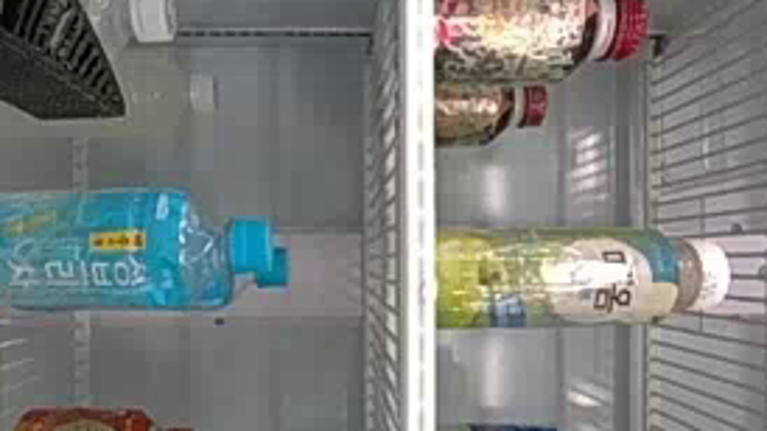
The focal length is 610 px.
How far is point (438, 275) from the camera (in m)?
0.323
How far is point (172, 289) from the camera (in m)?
0.331
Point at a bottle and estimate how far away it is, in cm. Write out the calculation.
Location: (110, 247)
Endpoints: (76, 194), (76, 306)
Size in pixels = 306 - 194 = 112 px
True size ≈ 6.1 cm
Depth = focal length × true size / size in pixels = 610 × 6.1 / 112 = 33.2 cm
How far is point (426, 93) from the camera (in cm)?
26.9
